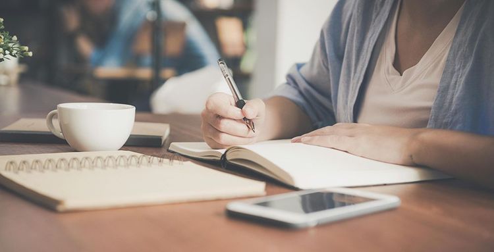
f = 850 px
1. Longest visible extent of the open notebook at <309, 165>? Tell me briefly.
About 28.0 cm, I think.
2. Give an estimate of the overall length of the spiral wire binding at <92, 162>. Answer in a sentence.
That's around 17.2 cm.
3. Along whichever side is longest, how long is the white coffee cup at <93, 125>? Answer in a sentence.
I'd say 9.5 cm.
